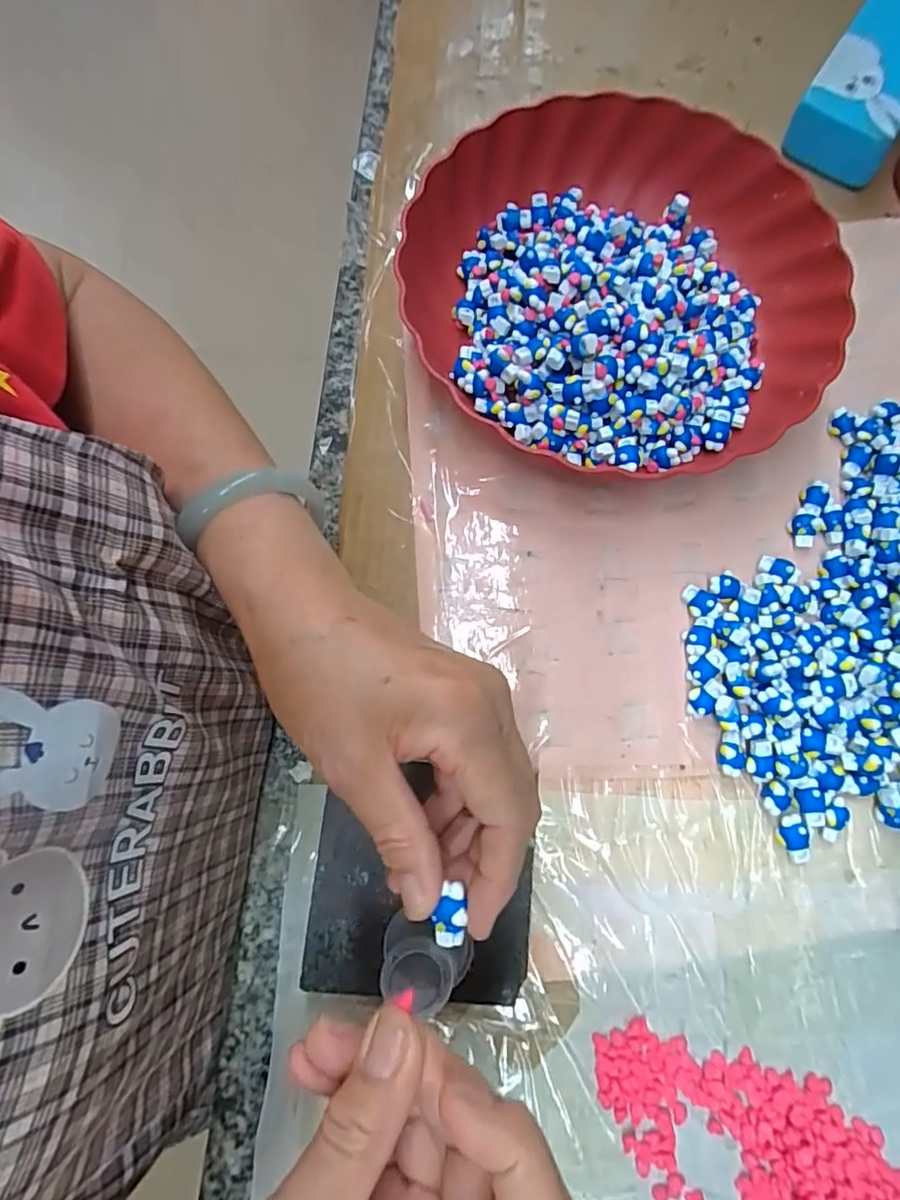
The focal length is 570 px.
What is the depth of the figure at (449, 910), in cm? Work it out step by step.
Edges: (449, 880), (449, 949)
Real span ~ 2.3 cm
Apparent span = 949 - 880 = 69 px
Distance = focal length * real span / apparent span = 570 * 2.3 / 69 = 19.0 cm
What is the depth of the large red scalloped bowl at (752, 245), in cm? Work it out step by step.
Edges: (397, 283), (852, 283)
Real span ~ 27.0 cm
Apparent span = 852 - 397 = 455 px
Distance = focal length * real span / apparent span = 570 * 27.0 / 455 = 33.8 cm
